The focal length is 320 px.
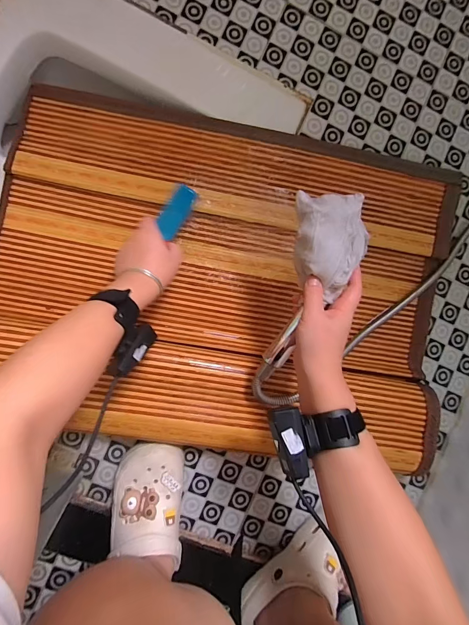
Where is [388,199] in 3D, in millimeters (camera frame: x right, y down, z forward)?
(268, -200, 548)

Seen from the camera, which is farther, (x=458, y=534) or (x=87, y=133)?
(x=458, y=534)

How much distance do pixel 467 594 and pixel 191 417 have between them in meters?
0.472

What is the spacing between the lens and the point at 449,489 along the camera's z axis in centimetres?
57.8

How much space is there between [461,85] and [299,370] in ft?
2.054

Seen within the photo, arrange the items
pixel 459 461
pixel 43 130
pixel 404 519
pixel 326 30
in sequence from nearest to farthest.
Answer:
pixel 404 519 < pixel 43 130 < pixel 326 30 < pixel 459 461

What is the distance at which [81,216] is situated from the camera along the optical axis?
1.612 ft

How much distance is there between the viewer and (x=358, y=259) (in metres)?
0.391

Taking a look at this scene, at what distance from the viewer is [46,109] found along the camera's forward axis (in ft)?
1.549

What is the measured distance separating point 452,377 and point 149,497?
56.1cm

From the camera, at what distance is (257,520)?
579 millimetres

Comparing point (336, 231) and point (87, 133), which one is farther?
point (87, 133)

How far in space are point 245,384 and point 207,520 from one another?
10.20 inches

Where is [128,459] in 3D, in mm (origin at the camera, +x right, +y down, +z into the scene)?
(-164, 223, 506)

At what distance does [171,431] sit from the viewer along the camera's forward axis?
19.02 inches

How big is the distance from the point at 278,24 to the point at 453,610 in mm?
770

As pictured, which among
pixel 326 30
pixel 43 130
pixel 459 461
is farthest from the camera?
pixel 459 461

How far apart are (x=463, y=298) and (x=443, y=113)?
0.344 m

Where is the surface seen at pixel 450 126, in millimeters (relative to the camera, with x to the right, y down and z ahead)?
(397, -345, 567)

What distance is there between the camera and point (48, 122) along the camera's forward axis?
0.471m

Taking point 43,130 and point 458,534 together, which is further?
point 458,534

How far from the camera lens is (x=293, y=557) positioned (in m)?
0.538

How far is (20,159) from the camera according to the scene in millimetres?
458
